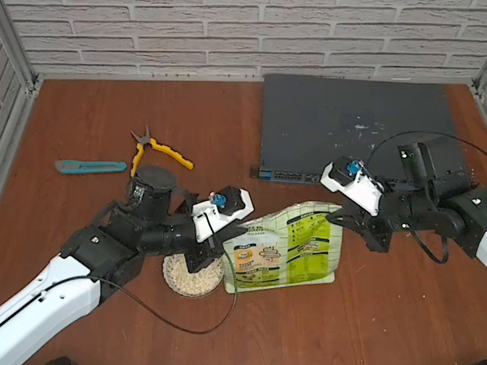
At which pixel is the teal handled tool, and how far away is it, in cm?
(64, 167), 104.7 cm
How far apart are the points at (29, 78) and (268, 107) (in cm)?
63.1
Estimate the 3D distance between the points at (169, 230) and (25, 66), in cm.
76.9
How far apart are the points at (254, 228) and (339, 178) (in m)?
0.166
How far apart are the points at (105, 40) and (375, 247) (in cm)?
80.8
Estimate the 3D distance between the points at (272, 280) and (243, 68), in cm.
58.5
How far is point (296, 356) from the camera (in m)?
0.819
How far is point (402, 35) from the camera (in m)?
1.161
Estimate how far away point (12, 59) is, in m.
1.186
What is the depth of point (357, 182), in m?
0.669
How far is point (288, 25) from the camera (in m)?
1.143
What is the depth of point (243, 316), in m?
0.857
